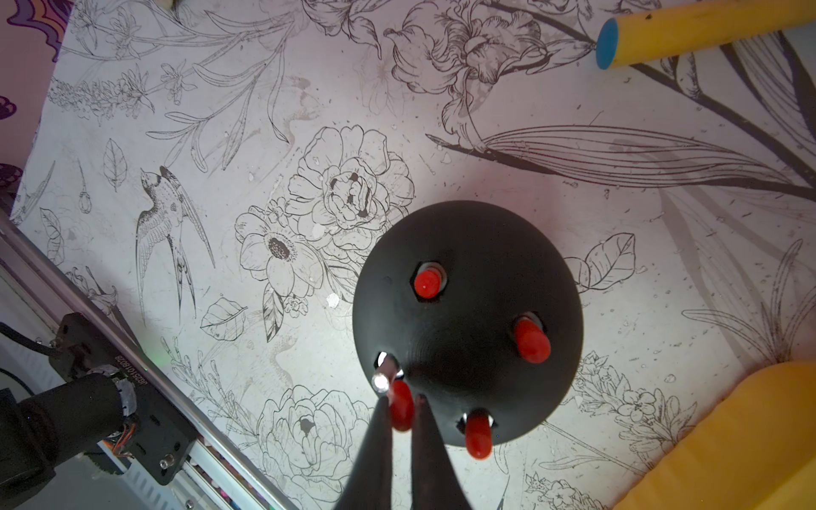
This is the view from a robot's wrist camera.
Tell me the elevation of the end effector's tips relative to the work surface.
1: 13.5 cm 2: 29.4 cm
1
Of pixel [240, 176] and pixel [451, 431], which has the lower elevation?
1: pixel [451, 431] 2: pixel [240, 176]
2
